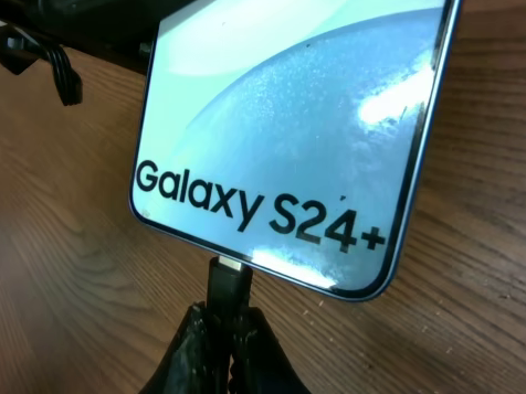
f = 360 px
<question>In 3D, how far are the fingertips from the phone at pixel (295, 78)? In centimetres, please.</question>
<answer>6.4</answer>
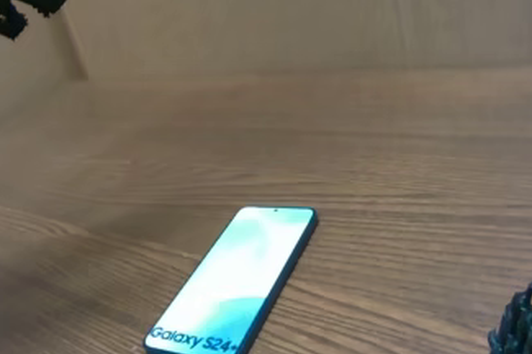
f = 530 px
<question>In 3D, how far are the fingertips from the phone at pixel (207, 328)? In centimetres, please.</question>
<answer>27.6</answer>
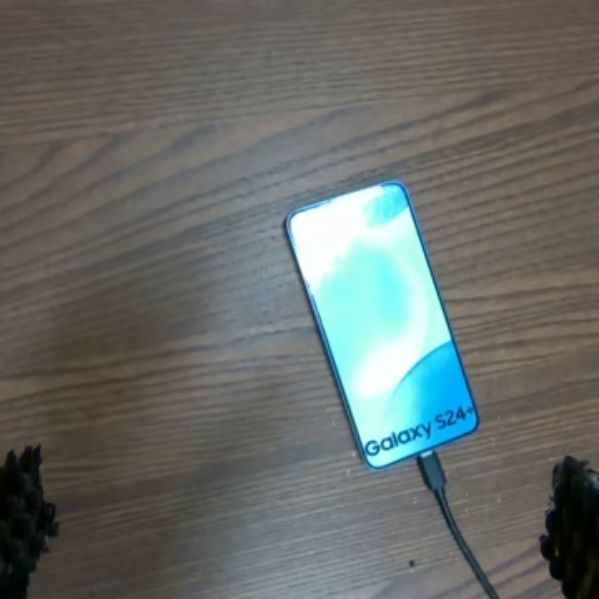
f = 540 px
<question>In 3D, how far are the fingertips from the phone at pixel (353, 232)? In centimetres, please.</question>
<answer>23.4</answer>
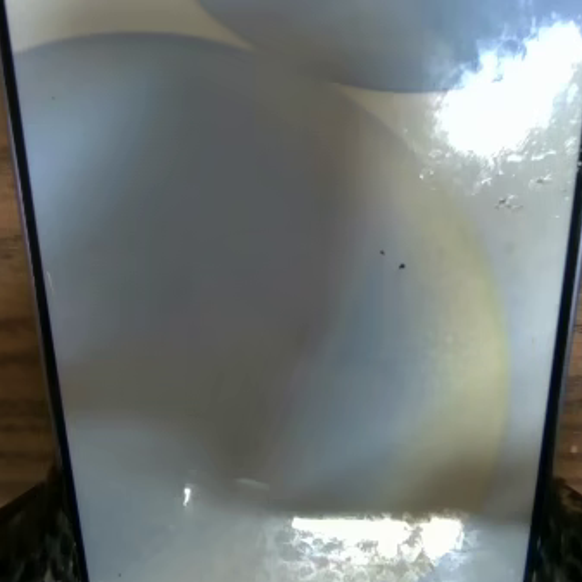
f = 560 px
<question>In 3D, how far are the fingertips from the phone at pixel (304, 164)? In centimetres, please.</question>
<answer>5.7</answer>
